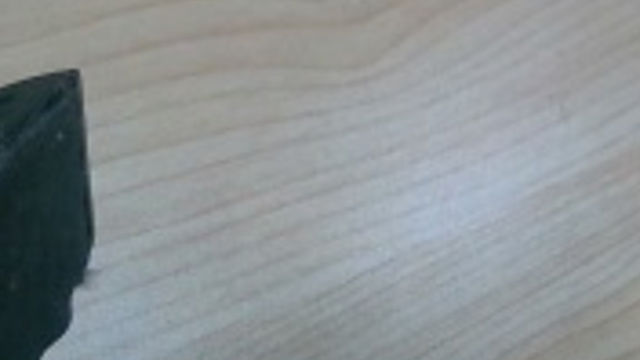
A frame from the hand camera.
- How far does the camera sit from the spot at pixel (467, 310)?
- about 15.7 centimeters
- Report the depth value at the spot at pixel (227, 216).
- about 16.2 centimeters
- How far does the spot at pixel (441, 285) lie from the point of view of this shot?
- about 15.9 centimeters
- Estimate the distance that separates the spot at pixel (110, 63) and the spot at pixel (227, 9).
- about 3.4 centimeters
- camera distance: the spot at pixel (227, 9) less than the spot at pixel (478, 292)? (yes/no)
- no
